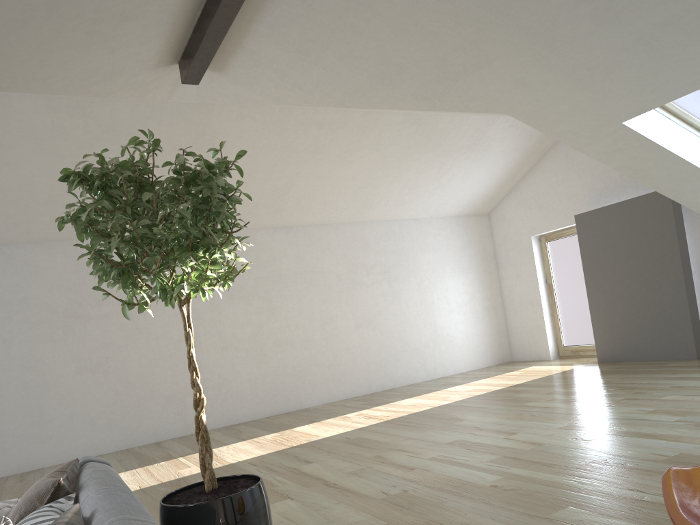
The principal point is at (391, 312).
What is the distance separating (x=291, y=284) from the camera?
921 centimetres

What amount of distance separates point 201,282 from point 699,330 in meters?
7.23

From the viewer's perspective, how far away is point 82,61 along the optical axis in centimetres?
440

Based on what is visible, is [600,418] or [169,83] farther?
[169,83]

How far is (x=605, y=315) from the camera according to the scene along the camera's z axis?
8910 mm

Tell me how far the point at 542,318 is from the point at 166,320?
6.07 metres

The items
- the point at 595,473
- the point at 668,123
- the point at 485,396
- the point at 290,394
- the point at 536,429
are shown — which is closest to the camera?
the point at 595,473

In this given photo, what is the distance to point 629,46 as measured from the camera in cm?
426

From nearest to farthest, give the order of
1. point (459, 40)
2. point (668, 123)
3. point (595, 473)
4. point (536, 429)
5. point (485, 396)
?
point (595, 473), point (459, 40), point (536, 429), point (668, 123), point (485, 396)

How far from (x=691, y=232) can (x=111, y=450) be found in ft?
26.3

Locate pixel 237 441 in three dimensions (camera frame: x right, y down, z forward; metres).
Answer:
(-1.79, 1.50, 7.04)

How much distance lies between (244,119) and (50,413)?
4.31 meters

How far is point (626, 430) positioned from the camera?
15.3 feet

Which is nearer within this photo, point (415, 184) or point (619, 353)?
point (619, 353)

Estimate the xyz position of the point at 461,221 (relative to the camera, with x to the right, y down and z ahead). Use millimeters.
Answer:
(1259, -1654, 10945)

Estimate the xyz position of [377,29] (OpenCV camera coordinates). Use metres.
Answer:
(-0.11, -2.12, 4.55)

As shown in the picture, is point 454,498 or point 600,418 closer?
point 454,498

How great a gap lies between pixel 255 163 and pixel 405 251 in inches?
134

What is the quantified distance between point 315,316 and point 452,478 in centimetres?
558

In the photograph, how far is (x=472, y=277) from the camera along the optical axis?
35.9ft

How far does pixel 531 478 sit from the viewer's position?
383 centimetres

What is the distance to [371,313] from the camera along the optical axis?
388 inches

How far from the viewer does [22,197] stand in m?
6.77
